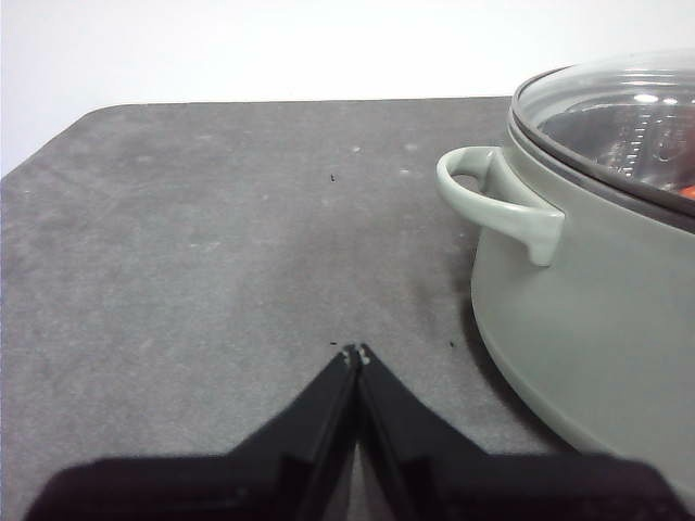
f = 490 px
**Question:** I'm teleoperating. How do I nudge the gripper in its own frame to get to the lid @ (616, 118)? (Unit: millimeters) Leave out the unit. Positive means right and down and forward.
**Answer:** 158, -47, 197

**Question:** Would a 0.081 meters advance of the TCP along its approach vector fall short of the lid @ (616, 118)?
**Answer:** Yes.

